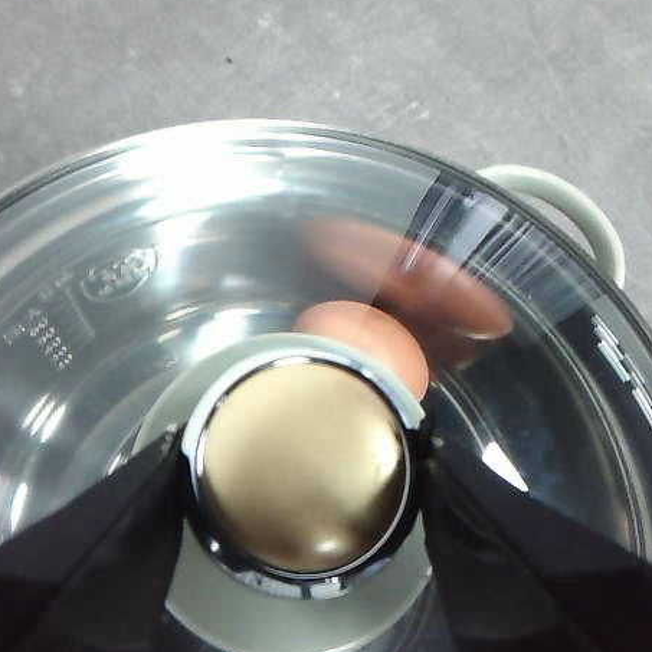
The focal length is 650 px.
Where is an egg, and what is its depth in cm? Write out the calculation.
Location: (359, 326)
Endpoints: (313, 306), (428, 370)
Size in pixels = √((428 - 313)² + (370 - 306)²) = 132 px
Actual size ≈ 4.8 cm
Depth = focal length · actual size / size in pixels = 650 · 4.8 / 132 = 23.6 cm
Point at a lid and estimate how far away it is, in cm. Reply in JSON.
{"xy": [5, 380], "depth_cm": 19.6}
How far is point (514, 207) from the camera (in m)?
0.222
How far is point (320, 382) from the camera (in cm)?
11.5
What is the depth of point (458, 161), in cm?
39.7
